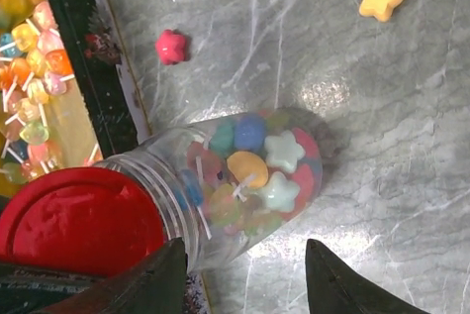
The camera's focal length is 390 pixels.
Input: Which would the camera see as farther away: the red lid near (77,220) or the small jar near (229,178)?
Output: small jar
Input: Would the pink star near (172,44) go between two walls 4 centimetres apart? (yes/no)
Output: Yes
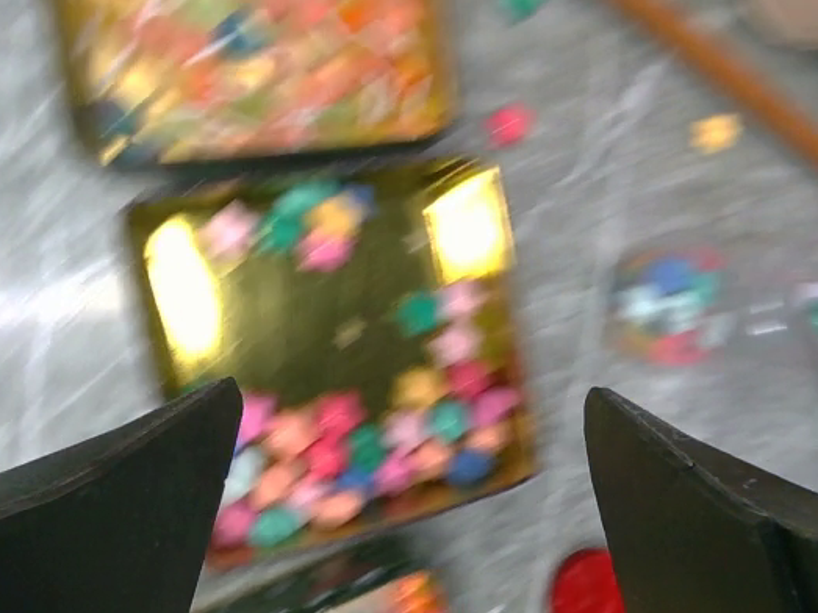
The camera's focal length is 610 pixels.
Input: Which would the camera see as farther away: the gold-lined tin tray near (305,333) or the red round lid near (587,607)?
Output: red round lid
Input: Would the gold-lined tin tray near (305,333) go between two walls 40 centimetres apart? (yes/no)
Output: Yes
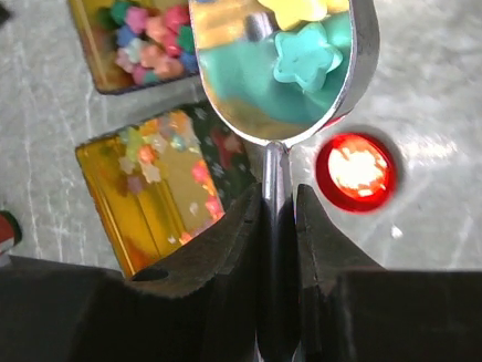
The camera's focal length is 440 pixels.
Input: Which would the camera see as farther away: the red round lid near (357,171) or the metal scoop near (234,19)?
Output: red round lid
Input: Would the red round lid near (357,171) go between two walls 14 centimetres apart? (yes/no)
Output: Yes
